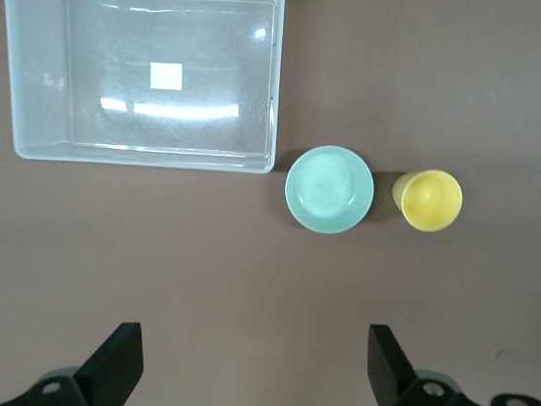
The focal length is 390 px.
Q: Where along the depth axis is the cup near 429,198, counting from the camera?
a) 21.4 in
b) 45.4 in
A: a) 21.4 in
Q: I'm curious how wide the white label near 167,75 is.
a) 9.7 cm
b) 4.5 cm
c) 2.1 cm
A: b) 4.5 cm
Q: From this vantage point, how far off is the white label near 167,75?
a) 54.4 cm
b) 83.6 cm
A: a) 54.4 cm
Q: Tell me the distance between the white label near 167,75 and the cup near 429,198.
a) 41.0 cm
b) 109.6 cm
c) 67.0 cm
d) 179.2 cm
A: a) 41.0 cm
